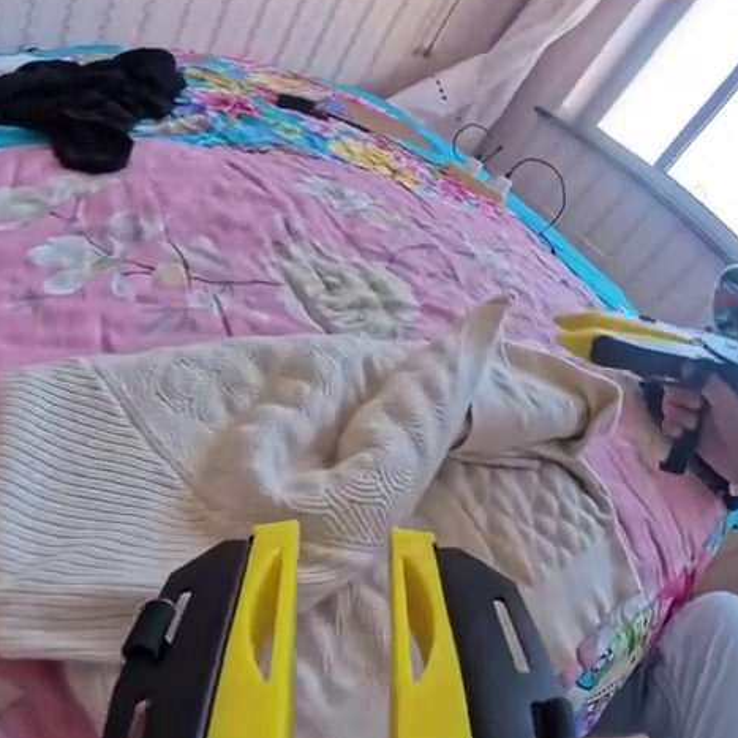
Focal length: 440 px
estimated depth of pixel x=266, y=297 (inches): 17.5
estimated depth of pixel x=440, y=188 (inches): 43.6
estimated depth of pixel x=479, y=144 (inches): 85.9
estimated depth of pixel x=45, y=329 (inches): 11.8
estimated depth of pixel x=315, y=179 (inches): 28.8
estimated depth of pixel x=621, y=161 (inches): 67.5
